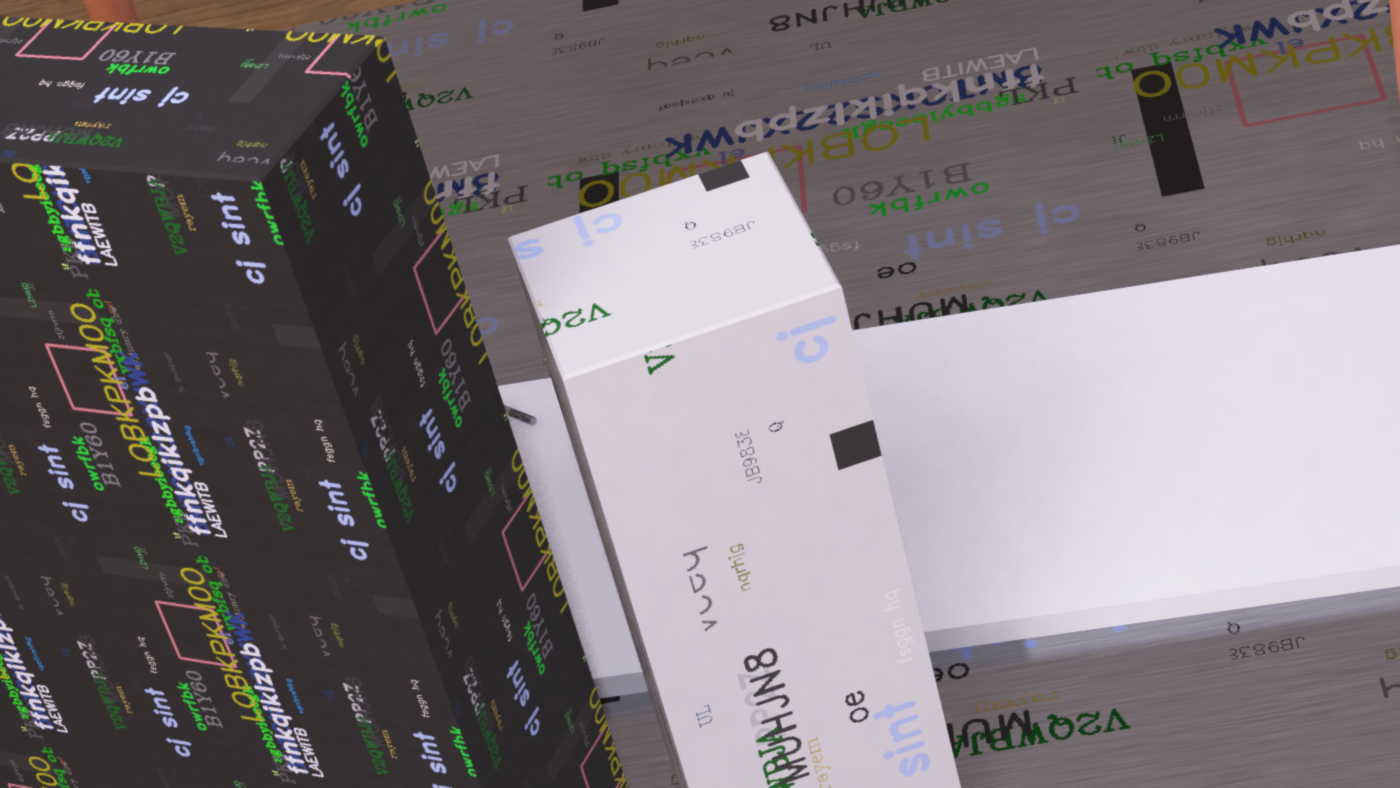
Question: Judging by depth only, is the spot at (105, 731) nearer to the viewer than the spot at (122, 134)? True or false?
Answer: False

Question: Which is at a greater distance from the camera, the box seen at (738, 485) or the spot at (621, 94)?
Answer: The spot at (621, 94)

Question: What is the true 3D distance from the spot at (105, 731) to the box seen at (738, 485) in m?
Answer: 0.178 meters

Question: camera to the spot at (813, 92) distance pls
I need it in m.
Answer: 1.207 meters

